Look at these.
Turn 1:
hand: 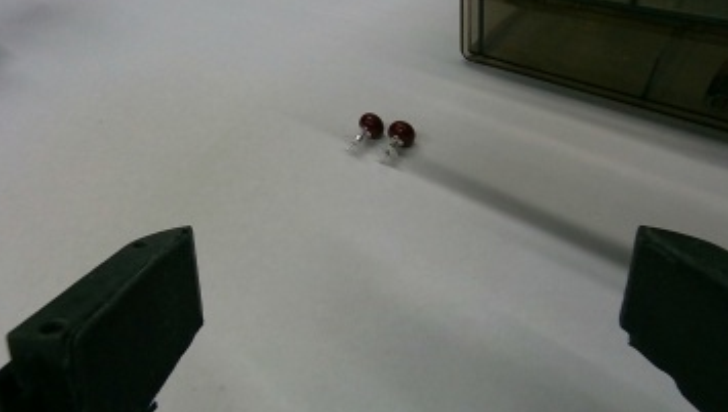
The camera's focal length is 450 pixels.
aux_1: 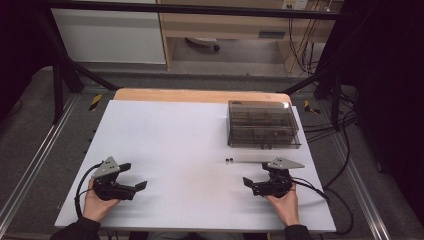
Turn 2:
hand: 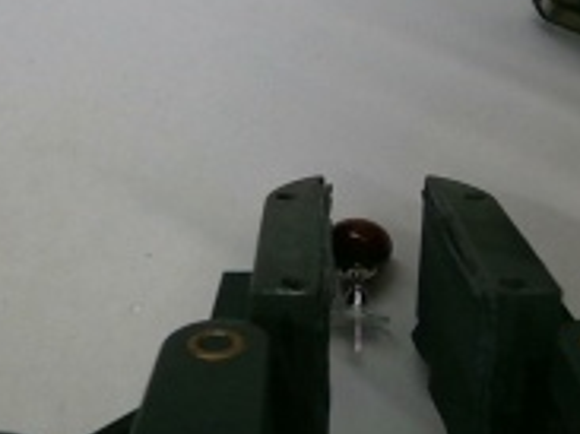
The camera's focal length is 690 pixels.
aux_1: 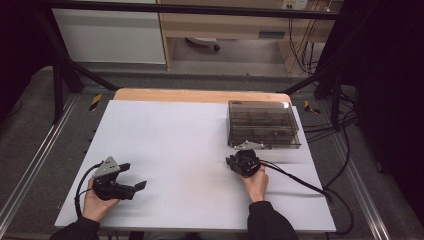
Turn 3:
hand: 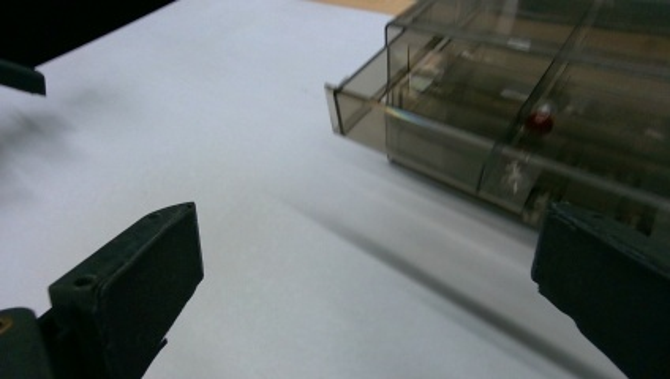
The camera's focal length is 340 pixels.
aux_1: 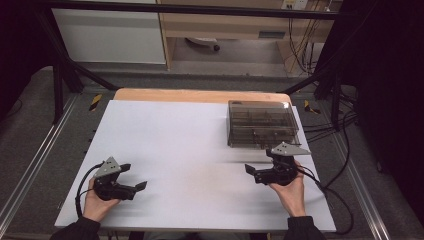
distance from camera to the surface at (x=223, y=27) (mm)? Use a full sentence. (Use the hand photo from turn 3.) From the look of it, the surface at (x=223, y=27) is 475 mm from the camera.
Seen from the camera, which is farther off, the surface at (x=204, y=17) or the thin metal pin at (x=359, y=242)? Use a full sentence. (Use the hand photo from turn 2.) Of the surface at (x=204, y=17) and the thin metal pin at (x=359, y=242), the camera is farther from the surface at (x=204, y=17).
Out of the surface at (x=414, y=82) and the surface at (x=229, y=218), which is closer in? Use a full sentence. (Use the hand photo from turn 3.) Of the surface at (x=414, y=82) and the surface at (x=229, y=218), the camera is closer to the surface at (x=414, y=82).
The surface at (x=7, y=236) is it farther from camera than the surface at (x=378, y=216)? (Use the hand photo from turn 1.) Yes
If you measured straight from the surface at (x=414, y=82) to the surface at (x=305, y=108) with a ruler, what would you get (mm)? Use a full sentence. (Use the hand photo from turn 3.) Between the surface at (x=414, y=82) and the surface at (x=305, y=108), the distance is 137 mm.
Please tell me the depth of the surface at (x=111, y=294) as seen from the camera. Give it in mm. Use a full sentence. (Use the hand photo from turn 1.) Measured from the camera, the surface at (x=111, y=294) is 64 mm away.
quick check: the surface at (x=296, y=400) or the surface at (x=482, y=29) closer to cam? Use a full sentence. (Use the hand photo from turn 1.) The nearer to the camera, of the surface at (x=296, y=400) and the surface at (x=482, y=29), is the surface at (x=296, y=400).
